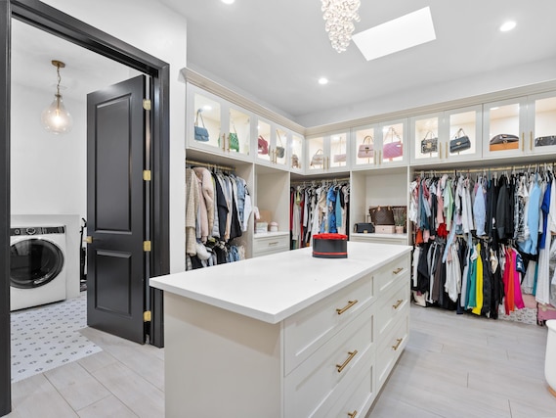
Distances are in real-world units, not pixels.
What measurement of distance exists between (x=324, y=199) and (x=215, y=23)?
2532mm

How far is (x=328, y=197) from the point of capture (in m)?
4.04

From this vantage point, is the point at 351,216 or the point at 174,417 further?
the point at 351,216

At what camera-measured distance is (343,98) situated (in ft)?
13.5

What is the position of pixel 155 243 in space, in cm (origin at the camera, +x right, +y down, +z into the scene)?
(-102, 29, 240)

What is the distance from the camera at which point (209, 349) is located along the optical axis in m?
1.06

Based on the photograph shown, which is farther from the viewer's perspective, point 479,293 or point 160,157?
point 479,293

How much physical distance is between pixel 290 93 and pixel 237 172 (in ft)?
4.80

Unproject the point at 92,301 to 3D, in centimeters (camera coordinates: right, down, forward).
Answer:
(-181, 91, 283)

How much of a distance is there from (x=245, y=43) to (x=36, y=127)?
3.20 m

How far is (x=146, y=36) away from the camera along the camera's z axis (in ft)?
7.52

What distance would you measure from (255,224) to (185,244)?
50.7 inches

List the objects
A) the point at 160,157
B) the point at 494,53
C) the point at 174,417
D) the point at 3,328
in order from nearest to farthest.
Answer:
the point at 174,417, the point at 3,328, the point at 160,157, the point at 494,53

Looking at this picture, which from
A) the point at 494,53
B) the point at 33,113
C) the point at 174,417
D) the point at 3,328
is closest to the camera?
the point at 174,417

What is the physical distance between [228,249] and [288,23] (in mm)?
2349

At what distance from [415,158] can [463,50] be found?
1.18 m

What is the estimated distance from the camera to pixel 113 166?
2.63m

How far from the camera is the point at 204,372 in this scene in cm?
108

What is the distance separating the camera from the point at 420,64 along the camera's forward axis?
10.2ft

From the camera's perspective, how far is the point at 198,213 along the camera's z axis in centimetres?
277

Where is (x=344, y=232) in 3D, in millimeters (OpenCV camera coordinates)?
(961, 336, 3973)

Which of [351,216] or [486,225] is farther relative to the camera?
[351,216]

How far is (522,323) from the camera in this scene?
112 inches
